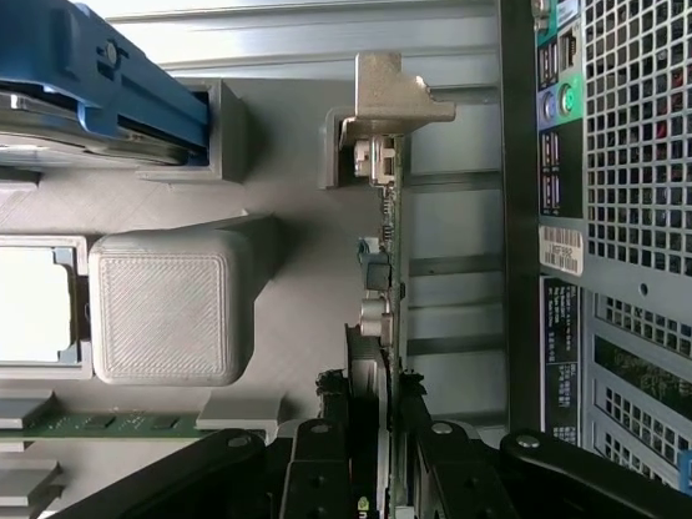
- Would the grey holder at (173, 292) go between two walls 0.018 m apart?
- No
